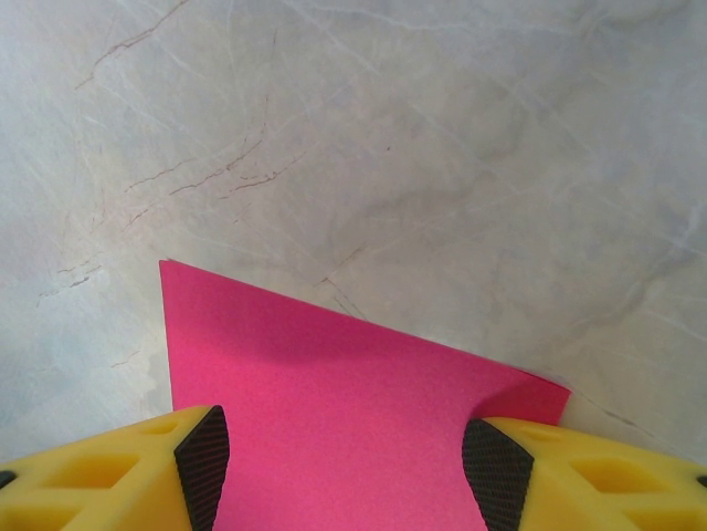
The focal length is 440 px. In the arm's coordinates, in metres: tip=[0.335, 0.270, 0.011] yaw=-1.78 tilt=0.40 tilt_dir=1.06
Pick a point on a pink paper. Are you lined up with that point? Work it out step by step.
Pink paper: pixel (349, 409)
Going straight down, the gripper lands at: (365, 412)
Offset right in the picture ≈ -0.003 m
Offset up in the picture ≈ 0.000 m
Picture right, in the arm's axes = (cos(yaw), sin(yaw)) = (cos(-1.78), sin(-1.78)) = (-0.208, -0.978)
Picture up, in the arm's axes = (-sin(yaw), cos(yaw)) = (0.978, -0.208)
Move = offset right × picture right + offset up × picture up = -0.003 × (-0.208, -0.978) + 0.000 × (0.978, -0.208) = (0.001, 0.003) m
Target = tip + move = (0.335, 0.270) + (0.001, 0.003) = (0.336, 0.273) m
Distance to move = √(0.001² + 0.003²) = 0.003 m
Lined up (within 0.02 m)? 0.003 < 0.02, so yes
